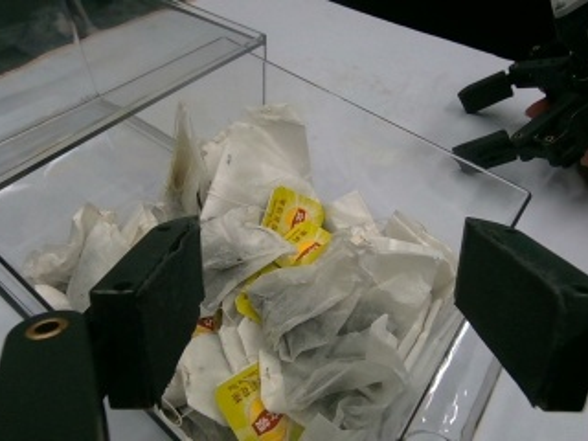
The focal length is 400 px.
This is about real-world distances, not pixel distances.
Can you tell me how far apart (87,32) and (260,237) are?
23.5 cm

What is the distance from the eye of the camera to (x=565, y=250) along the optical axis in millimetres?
265

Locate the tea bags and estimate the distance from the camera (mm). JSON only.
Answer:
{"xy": [307, 304], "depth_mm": 150}

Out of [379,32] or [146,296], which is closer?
[146,296]

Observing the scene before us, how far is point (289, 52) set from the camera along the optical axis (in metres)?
0.419

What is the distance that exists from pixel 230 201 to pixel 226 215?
17 mm

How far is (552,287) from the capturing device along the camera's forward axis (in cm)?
6.9

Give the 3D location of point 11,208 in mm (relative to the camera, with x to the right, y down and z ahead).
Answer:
(-183, -8, 256)

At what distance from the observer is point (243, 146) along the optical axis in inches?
7.72

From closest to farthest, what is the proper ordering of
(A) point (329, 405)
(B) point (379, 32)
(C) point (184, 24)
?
(A) point (329, 405)
(C) point (184, 24)
(B) point (379, 32)

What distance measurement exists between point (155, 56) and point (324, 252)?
18.7 cm

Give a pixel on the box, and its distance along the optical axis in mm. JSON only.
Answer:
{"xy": [89, 101], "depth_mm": 335}

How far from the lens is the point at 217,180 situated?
0.183 meters

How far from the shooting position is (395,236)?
0.185 m

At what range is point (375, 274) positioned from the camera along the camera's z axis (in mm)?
163

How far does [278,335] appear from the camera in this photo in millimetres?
146

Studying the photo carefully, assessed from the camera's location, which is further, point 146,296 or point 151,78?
point 151,78

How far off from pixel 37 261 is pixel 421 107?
1.064ft

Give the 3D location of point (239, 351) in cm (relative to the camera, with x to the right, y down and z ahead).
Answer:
(-2.1, 5.1, 15.4)
